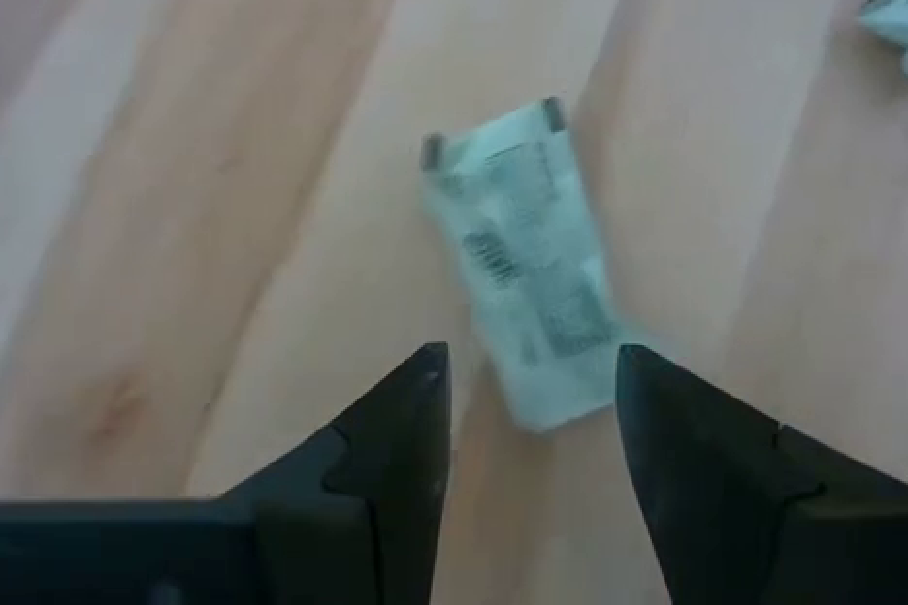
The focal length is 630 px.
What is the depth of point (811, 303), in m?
0.131
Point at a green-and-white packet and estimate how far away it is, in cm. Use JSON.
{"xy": [505, 194], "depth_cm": 12.6}
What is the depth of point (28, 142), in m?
0.121
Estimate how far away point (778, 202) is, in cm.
13.2
